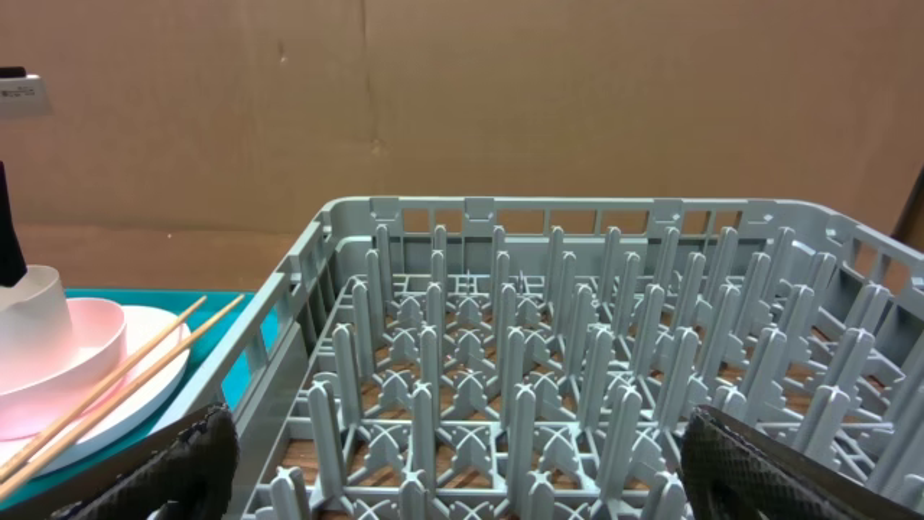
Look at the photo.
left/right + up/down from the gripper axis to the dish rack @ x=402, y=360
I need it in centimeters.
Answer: It's 4.6 cm left and 16.0 cm down in the gripper's frame.
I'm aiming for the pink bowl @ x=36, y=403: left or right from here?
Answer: Left!
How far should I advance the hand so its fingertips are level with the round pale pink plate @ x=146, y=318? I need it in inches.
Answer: About 10.7 in, forward only.
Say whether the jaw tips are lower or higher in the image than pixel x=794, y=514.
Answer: In the image, the jaw tips appear higher than pixel x=794, y=514.
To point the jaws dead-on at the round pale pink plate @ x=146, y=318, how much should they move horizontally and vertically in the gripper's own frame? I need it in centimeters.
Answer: Shift 27.2 cm left and 14.4 cm down.
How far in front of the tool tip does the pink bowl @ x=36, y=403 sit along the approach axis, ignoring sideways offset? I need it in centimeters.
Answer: 15.2 cm more.
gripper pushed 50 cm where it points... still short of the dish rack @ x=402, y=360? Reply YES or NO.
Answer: NO
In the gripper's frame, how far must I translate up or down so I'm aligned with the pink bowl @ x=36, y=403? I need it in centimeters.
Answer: The up/down move of the end effector in its own frame that lines it up with the pink bowl @ x=36, y=403 is 13.2 cm down.
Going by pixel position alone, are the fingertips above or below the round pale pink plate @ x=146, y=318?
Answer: In the shot, the fingertips are below the round pale pink plate @ x=146, y=318.
